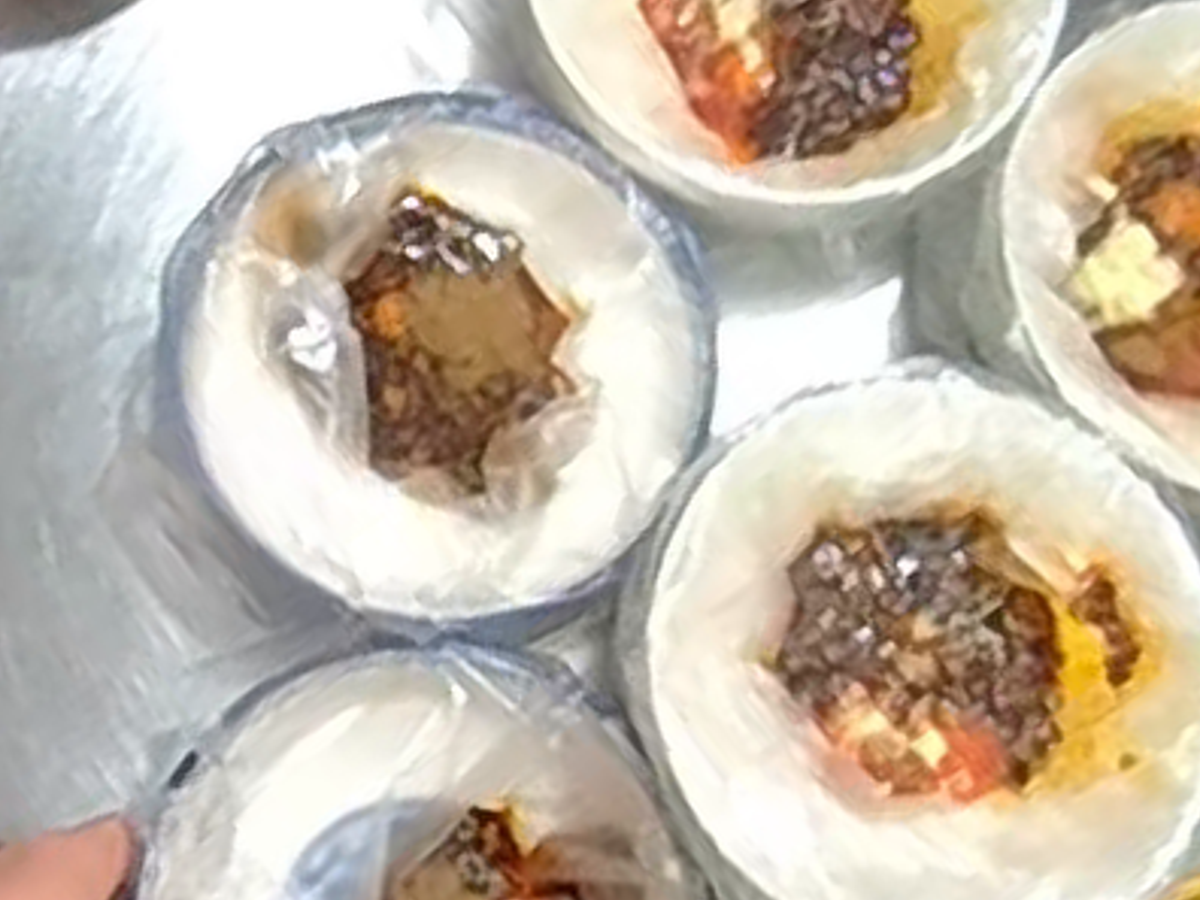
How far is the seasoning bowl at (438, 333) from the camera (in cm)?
63.1
